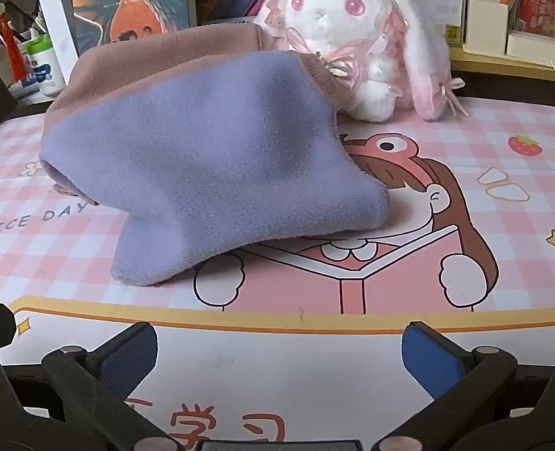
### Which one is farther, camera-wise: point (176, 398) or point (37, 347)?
point (37, 347)

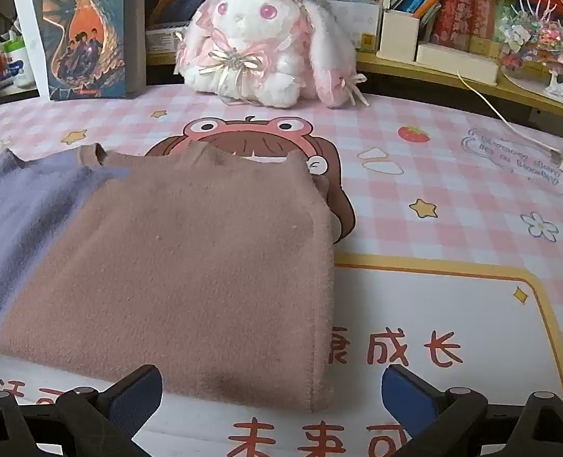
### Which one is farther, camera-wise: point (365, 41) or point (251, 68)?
point (365, 41)

